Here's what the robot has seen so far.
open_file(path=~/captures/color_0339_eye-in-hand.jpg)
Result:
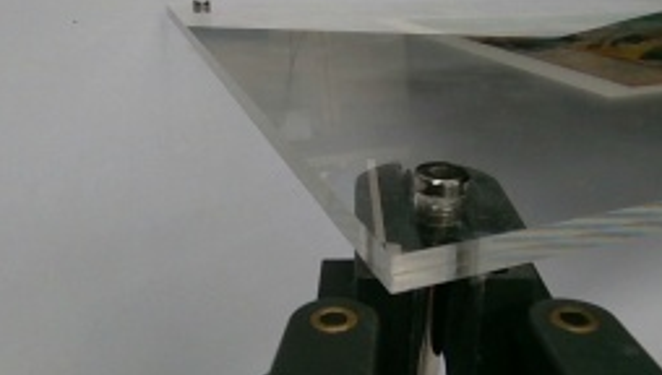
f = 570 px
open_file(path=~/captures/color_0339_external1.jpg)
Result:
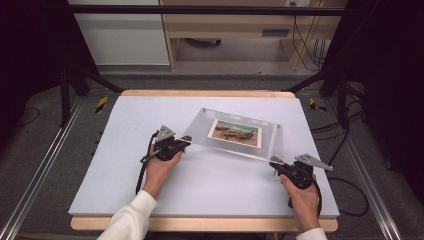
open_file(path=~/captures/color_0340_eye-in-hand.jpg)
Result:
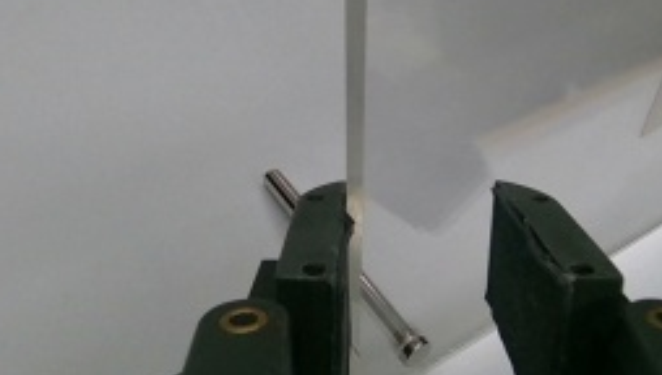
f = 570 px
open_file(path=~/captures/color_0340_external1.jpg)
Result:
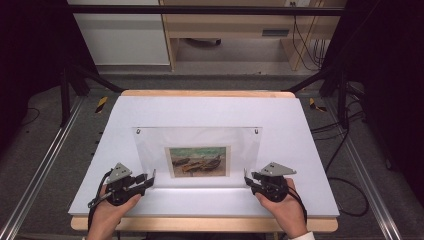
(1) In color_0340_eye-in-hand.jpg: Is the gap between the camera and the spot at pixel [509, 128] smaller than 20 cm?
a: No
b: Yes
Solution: b
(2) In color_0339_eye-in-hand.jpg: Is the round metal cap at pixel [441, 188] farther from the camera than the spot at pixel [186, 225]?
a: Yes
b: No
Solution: b
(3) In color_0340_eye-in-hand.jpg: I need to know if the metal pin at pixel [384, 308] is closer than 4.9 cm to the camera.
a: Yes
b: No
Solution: b
